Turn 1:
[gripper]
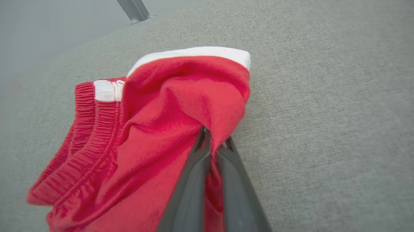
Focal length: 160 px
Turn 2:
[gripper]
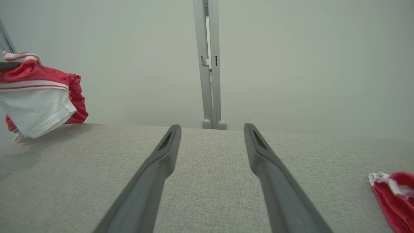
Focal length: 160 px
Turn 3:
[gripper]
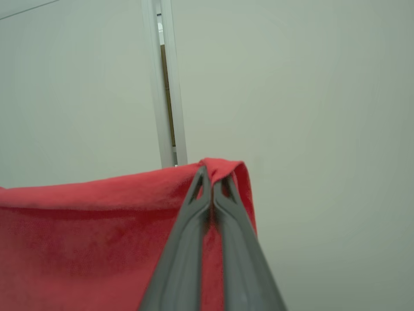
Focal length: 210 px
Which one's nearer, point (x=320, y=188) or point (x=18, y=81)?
point (x=320, y=188)

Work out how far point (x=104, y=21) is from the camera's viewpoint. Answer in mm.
618

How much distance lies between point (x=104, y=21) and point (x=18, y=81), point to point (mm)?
370

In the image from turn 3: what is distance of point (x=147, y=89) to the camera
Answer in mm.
626

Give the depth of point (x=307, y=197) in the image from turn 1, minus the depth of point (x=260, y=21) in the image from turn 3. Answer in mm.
-434

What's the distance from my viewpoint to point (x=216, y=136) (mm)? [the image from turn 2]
350

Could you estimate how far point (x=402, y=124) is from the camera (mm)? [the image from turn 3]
525

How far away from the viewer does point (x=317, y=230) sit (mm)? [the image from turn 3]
589

